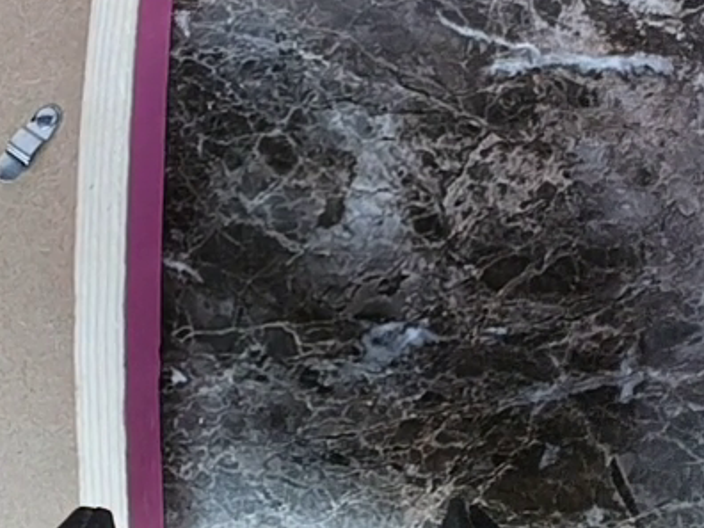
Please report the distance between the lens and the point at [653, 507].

The point at [653, 507] sits about 13.1 cm away.

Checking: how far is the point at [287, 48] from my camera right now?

It's roughly 14.8 cm from the lens.

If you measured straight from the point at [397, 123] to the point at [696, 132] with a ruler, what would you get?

It's about 7.5 cm.

